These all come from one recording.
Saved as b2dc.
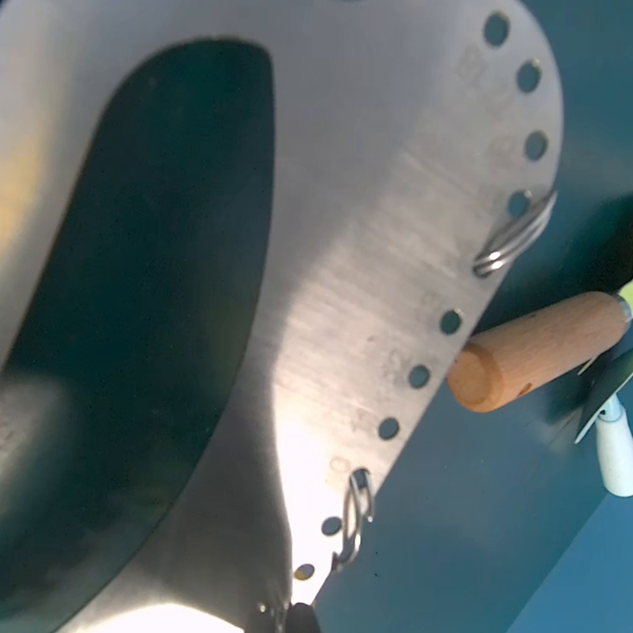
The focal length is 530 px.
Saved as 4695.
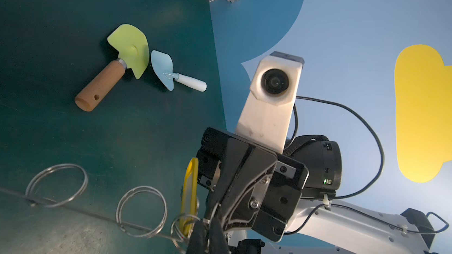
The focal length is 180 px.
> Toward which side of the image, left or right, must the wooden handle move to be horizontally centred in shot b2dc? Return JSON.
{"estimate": "left"}
